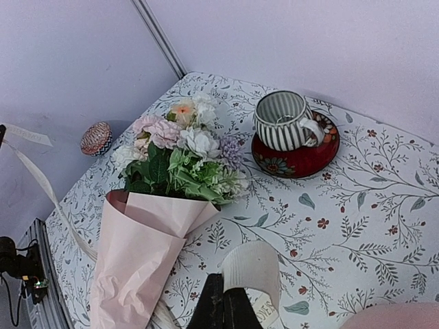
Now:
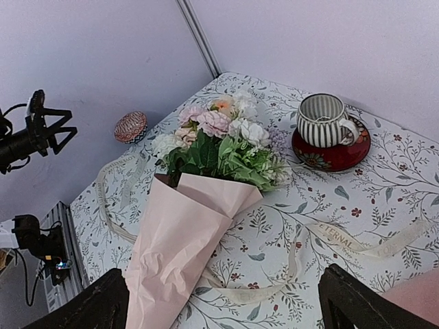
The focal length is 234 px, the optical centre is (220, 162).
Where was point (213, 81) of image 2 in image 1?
[177, 83]
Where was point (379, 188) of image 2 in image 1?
[350, 193]
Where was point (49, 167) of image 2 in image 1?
[22, 184]
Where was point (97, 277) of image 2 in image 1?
[70, 295]
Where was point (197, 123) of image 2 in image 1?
[150, 134]
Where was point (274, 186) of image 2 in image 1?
[228, 200]
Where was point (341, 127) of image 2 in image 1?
[303, 128]
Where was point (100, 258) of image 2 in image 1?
[72, 275]
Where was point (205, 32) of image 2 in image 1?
[165, 33]
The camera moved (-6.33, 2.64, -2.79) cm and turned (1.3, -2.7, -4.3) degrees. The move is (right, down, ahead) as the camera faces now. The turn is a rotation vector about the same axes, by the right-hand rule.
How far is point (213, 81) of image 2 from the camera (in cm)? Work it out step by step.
In image 1: (177, 83)
Lens distortion: too large to triangulate
Estimated depth ≈ 77.2 cm
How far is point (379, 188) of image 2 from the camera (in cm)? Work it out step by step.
In image 1: (350, 193)
Lens distortion: too large to triangulate
Estimated depth ≈ 33.4 cm
